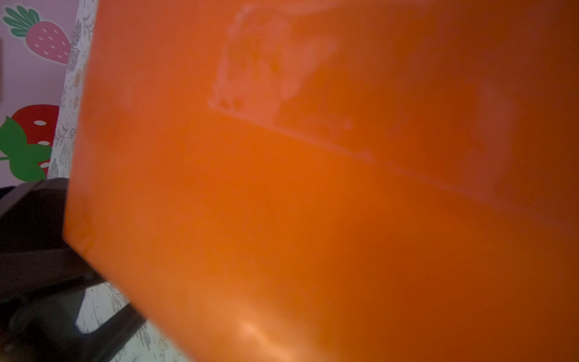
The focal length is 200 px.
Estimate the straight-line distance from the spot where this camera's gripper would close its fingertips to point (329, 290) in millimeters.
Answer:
56

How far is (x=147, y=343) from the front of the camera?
18.2cm

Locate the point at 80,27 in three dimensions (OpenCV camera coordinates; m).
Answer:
(-0.362, -0.245, 0.356)

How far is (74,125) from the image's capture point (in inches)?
13.04

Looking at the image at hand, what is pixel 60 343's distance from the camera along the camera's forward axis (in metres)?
0.084

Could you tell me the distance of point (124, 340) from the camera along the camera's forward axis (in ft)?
0.315

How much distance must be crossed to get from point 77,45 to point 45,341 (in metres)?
0.477

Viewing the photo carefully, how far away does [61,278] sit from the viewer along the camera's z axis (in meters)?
0.074

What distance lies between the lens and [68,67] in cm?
37.3

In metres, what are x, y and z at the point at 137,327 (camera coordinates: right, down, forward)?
(-0.074, 0.071, 0.101)

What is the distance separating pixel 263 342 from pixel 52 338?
0.313ft

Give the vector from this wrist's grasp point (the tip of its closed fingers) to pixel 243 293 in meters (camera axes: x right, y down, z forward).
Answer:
(-0.010, -0.022, -0.042)

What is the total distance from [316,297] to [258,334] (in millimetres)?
18

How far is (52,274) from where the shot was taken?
7.2 centimetres

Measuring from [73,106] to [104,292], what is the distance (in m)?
0.298

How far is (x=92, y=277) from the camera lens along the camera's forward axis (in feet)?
0.272

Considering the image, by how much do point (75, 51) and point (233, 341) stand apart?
1.746 feet

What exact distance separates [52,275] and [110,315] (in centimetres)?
21.7

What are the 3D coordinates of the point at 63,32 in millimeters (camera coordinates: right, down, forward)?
(-443, -267, 403)

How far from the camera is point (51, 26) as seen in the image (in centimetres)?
39.0
